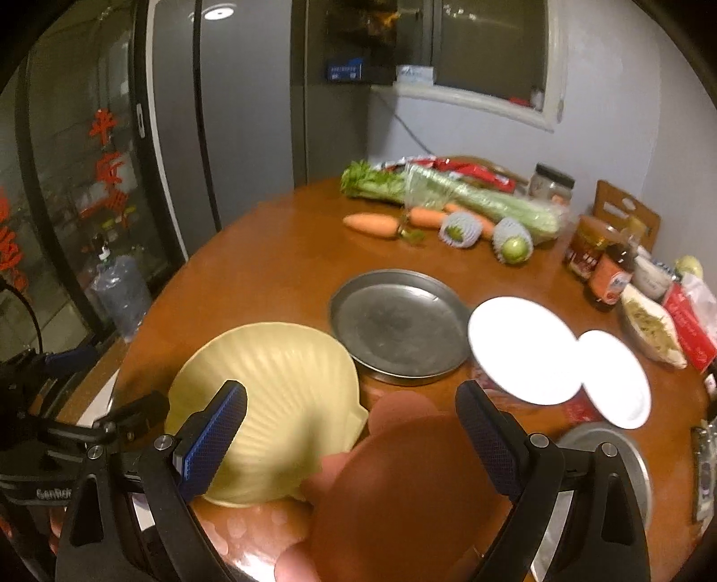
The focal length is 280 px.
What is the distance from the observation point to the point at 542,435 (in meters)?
0.07

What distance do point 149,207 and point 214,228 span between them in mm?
601

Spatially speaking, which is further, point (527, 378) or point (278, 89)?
point (278, 89)

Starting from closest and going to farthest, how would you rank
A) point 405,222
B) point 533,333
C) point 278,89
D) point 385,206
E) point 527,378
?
point 527,378 < point 533,333 < point 405,222 < point 385,206 < point 278,89

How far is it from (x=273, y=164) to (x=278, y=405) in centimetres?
89.1

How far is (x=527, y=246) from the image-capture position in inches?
12.97

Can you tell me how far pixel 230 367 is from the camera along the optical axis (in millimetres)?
209

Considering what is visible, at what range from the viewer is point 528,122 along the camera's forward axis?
882 mm

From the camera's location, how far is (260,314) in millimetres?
274

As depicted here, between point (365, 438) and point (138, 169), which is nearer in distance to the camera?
point (365, 438)

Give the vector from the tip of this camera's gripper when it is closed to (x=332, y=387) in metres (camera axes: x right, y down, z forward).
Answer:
(-0.017, 0.024, 0.070)

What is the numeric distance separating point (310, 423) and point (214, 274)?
9.27 inches

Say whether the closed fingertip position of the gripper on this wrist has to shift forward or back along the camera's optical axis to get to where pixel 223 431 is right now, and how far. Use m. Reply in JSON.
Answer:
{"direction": "back", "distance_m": 0.044}

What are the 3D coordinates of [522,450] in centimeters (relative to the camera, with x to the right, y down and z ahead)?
(5.0, 4.3, 6.3)

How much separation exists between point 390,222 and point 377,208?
0.380ft

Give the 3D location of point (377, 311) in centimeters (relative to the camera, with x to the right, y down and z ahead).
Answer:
(2.4, 0.6, 27.8)

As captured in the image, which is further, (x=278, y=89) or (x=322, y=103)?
(x=322, y=103)

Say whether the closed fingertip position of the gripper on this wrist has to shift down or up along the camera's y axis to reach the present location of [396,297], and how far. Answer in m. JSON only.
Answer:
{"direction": "up", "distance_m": 0.046}

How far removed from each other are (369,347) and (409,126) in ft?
4.36

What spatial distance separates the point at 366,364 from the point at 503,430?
141 mm

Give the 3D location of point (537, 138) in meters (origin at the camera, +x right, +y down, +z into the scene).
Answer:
(0.870, -0.793, 0.910)

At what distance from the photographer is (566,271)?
367mm

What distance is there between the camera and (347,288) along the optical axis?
0.922 ft

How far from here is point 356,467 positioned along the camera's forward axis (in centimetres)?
14.4

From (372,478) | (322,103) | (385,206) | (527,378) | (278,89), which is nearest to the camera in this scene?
(372,478)

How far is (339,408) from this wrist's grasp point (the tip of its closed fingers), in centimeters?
7.0

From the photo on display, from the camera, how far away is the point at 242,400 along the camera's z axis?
4.09 inches
